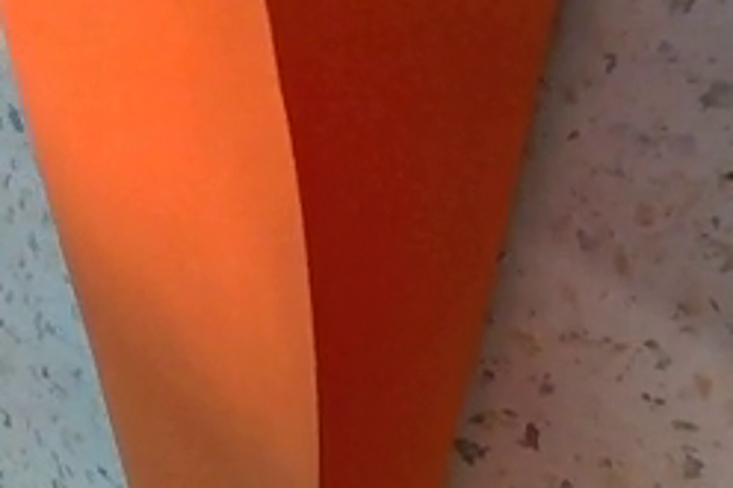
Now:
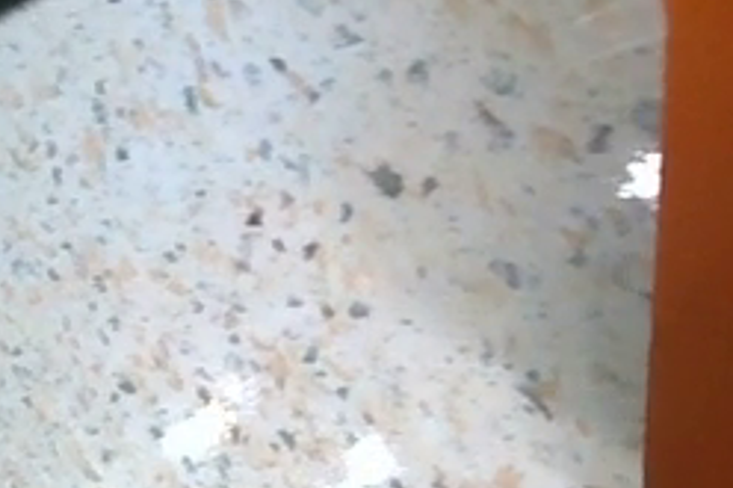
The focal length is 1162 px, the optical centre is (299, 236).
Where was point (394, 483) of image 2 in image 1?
out of view
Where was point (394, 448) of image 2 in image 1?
out of view
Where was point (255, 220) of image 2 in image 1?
out of view
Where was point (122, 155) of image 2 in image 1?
out of view
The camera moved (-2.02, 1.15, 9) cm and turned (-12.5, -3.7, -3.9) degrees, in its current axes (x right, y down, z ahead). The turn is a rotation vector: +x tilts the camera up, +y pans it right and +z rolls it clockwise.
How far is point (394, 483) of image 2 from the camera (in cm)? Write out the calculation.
In image 1: out of view, so can't triangulate
Depth by eye ≈ 12.5 cm
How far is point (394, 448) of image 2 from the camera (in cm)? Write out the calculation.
In image 1: out of view, so can't triangulate
Depth by eye ≈ 12.3 cm
